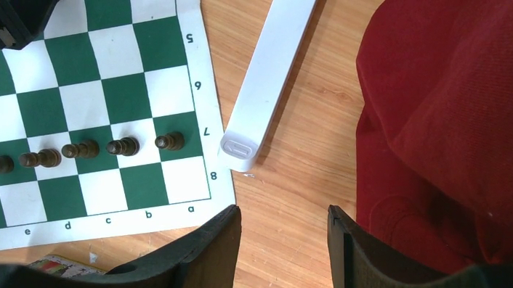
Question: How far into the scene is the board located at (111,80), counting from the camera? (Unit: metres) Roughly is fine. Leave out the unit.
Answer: 0.25

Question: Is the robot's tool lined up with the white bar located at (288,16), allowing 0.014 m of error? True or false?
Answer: false

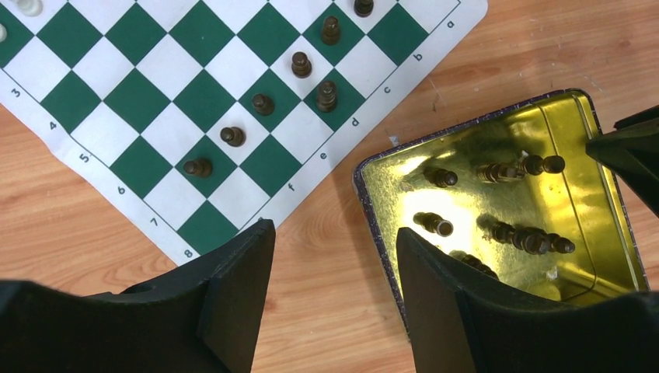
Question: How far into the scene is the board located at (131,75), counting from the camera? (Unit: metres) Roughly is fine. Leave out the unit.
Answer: 0.26

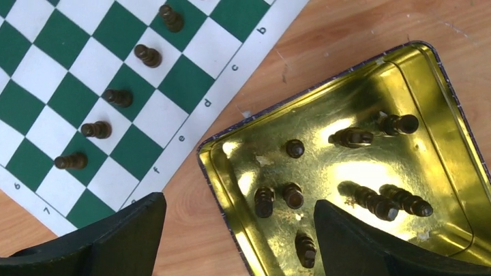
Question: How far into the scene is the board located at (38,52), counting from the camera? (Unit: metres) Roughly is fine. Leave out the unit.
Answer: 0.26

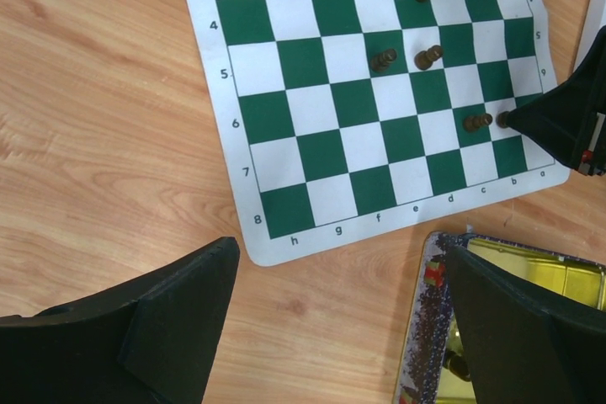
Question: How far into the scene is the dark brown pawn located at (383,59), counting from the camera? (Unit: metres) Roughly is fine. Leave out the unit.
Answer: 0.29

